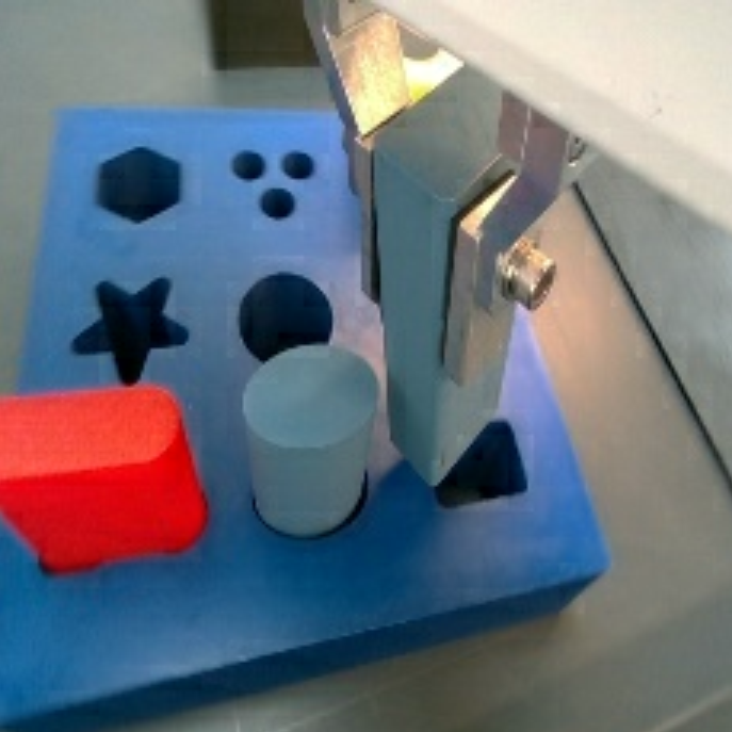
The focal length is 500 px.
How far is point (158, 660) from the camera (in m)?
0.165
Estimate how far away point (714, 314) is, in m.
0.321
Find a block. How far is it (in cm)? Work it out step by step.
Location: (87, 477)
Opposite edges: (90, 390), (106, 561)
Size in pixels = sqrt((106 - 90)**2 + (561 - 390)**2) = 172 px
Physical size ~ 5.1 cm
Distance = focal length * physical size / size in pixels = 500 * 5.1 / 172 = 14.8 cm
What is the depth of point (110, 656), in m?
0.163
